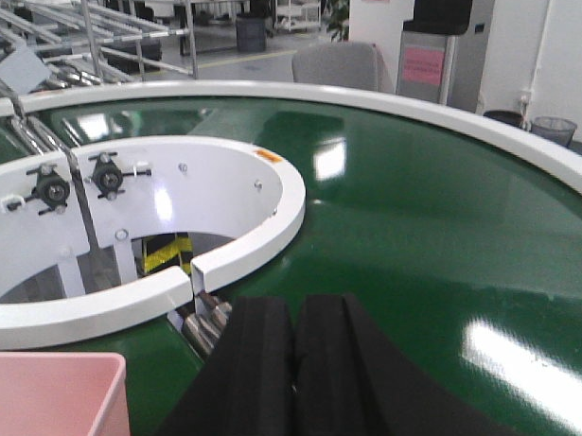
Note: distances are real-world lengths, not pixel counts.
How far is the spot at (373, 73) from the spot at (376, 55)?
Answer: 3.2 inches
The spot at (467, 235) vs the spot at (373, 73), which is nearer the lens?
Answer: The spot at (467, 235)
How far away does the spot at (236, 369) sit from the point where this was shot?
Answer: 3.6 inches
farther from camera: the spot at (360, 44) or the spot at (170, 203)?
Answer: The spot at (360, 44)
